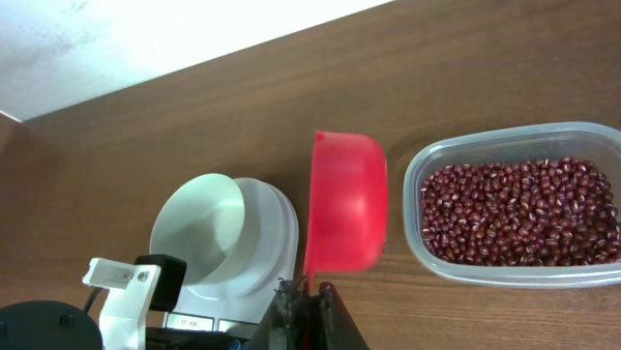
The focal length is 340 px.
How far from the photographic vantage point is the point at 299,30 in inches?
22.50

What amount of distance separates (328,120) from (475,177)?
0.712 feet

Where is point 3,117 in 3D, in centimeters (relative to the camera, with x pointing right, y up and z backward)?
(-80.8, 15.1, -88.4)

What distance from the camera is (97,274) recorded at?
0.260 m

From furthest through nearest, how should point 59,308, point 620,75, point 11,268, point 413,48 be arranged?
point 11,268, point 413,48, point 620,75, point 59,308

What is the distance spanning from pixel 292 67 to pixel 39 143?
2.202 feet

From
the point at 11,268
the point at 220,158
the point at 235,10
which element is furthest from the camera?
the point at 11,268

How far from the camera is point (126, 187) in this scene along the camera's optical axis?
1.862ft

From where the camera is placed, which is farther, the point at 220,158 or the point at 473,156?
the point at 220,158

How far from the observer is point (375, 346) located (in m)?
0.300

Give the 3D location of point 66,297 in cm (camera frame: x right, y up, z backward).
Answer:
(-36.6, -18.4, -50.2)

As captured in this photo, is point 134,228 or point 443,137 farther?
point 134,228

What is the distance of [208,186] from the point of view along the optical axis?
1.238 ft

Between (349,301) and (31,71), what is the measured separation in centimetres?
84.0

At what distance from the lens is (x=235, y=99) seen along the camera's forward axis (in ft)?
1.823

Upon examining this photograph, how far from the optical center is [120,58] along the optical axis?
0.668m

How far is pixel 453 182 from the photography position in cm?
28.3

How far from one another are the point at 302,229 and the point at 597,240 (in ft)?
0.862

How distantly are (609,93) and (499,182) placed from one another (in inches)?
6.43

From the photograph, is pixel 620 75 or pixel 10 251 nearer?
pixel 620 75

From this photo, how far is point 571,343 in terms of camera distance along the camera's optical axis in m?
0.246

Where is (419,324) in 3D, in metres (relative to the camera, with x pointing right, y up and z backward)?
(0.096, -0.132, -0.293)

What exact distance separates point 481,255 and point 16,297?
2.302 feet
